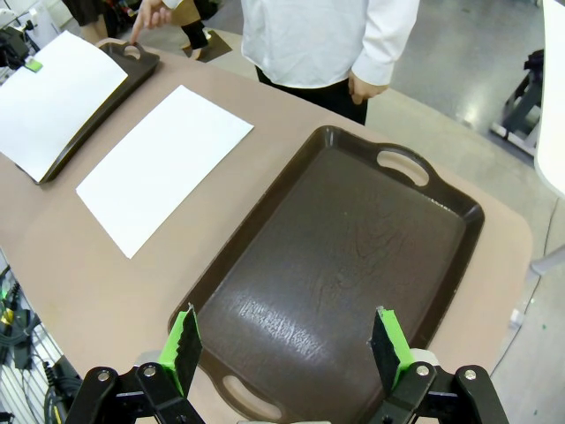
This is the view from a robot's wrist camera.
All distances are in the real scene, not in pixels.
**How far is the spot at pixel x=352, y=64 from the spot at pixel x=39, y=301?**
That's roughly 80.0 cm.

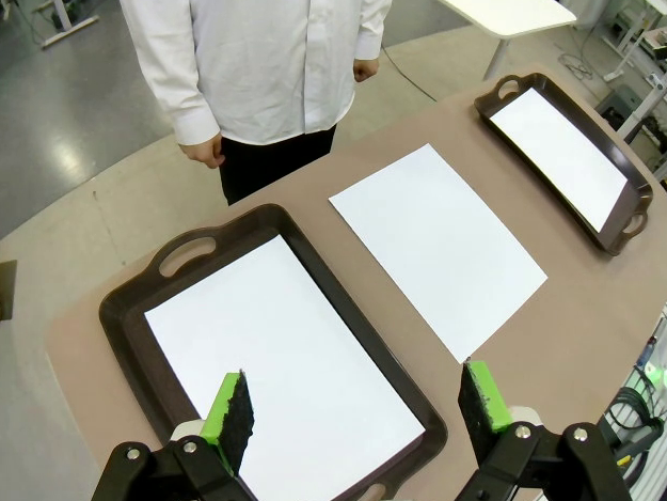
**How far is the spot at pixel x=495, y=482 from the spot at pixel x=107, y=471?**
That's roughly 9.5 cm.

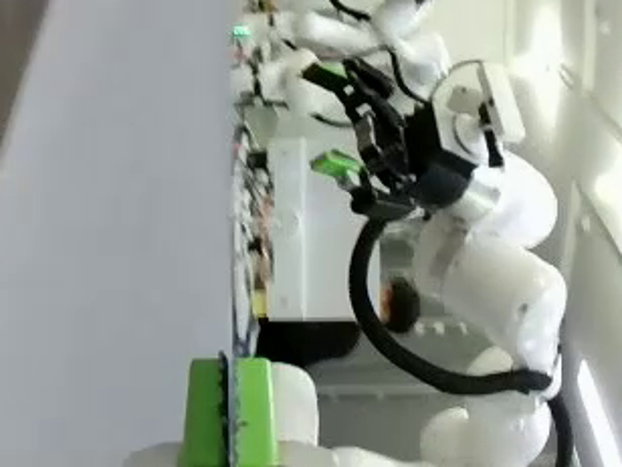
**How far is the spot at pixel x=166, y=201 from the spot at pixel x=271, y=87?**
That's roughly 219.0 cm.

